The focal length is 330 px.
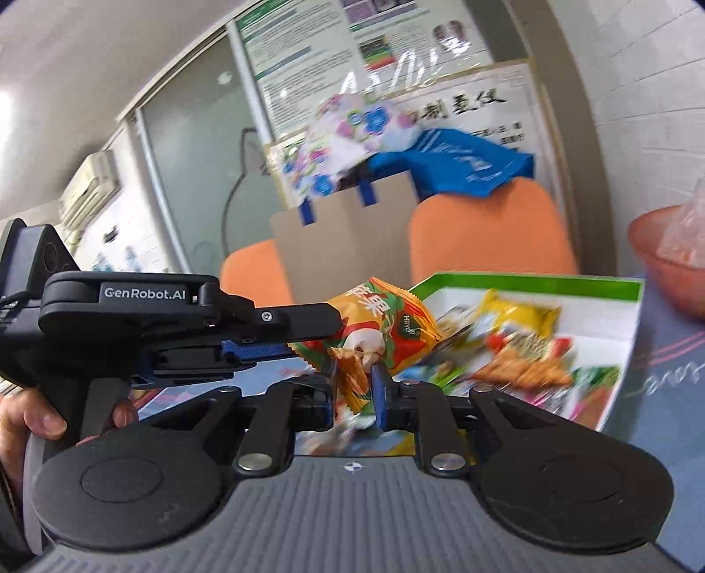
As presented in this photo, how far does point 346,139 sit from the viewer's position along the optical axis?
0.85 metres

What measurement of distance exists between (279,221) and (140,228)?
1.17m

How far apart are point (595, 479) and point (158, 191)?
172.5cm

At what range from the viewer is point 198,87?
3.518ft

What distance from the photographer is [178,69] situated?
105.0cm

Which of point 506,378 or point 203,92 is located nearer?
point 506,378

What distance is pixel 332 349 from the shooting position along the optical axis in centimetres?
14.2

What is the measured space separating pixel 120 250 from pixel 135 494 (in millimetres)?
2192

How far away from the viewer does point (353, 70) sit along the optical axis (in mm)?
873

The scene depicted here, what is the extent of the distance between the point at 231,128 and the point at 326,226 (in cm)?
66.9

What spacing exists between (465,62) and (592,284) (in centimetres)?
82.0

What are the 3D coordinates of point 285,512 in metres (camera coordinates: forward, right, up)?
(0.043, -0.011, -0.036)

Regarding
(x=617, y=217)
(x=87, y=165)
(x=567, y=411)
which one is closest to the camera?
(x=567, y=411)

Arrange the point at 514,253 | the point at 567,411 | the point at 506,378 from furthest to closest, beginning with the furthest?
the point at 514,253 → the point at 506,378 → the point at 567,411

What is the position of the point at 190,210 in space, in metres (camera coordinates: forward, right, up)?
(1.345, -0.759, 0.349)

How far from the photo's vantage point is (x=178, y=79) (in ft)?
3.55

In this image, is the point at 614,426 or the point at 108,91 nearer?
the point at 614,426

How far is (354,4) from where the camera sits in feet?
2.50

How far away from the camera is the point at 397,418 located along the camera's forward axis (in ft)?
0.29

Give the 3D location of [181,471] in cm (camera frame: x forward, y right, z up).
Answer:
(4.7, -3.2, -3.4)

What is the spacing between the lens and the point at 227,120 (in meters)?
1.10

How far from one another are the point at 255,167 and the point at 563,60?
113.1 centimetres

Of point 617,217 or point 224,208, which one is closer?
point 617,217
